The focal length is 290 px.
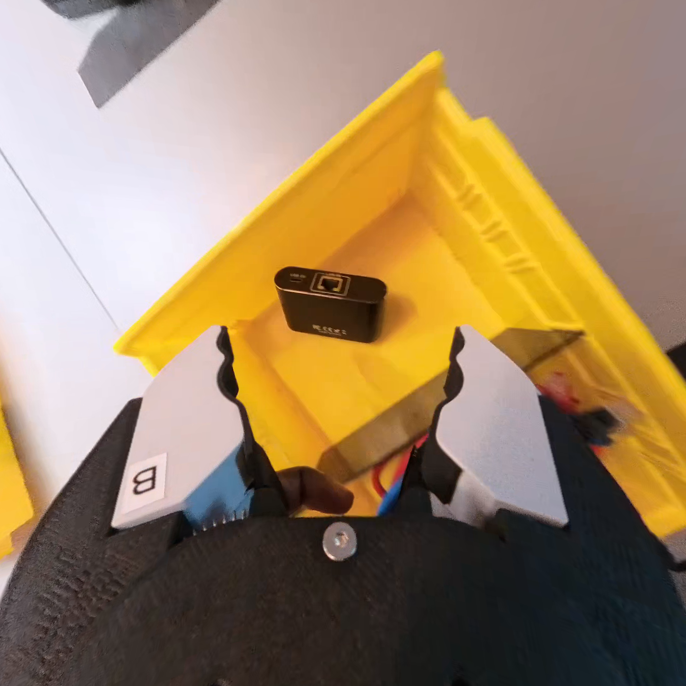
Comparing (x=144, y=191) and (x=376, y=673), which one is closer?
(x=376, y=673)

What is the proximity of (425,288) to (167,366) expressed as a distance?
0.187 m

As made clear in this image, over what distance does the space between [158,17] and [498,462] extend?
14.99 inches

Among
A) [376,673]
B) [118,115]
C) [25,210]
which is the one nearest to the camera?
[376,673]

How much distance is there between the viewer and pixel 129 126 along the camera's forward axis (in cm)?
24.8

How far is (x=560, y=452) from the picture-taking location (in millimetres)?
68

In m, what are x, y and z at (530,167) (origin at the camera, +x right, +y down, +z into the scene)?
(0.136, -0.128, 0.209)

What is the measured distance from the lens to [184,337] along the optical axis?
19.8 centimetres

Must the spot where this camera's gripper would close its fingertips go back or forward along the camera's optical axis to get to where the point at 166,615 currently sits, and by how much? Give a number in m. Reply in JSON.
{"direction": "back", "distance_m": 0.102}

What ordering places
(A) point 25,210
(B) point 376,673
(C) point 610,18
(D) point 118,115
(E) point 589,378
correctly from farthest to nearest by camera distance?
(A) point 25,210, (D) point 118,115, (C) point 610,18, (E) point 589,378, (B) point 376,673

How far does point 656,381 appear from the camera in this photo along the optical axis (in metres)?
0.127

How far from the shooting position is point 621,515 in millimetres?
56

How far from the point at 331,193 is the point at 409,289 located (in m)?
0.099

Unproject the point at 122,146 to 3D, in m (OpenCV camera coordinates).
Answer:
(-0.192, -0.171, 0.251)

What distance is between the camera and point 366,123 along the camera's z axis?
128mm

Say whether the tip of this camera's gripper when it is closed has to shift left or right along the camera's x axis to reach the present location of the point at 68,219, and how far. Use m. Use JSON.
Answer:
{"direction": "left", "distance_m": 0.256}

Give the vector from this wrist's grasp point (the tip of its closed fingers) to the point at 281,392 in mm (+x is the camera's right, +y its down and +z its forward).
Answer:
(-54, 53, 110)

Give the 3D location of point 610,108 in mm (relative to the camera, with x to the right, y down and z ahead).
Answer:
(183, -161, 197)

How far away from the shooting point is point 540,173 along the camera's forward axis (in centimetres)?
20.8

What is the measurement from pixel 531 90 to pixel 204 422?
0.951 ft

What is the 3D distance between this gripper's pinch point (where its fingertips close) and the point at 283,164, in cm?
17.0

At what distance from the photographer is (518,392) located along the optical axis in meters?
0.085

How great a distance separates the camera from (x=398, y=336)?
0.234 meters

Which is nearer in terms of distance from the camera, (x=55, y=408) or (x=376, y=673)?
(x=376, y=673)

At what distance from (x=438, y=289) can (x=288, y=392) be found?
15.3 cm

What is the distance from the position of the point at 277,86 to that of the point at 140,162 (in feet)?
0.440

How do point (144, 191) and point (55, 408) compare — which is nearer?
point (144, 191)
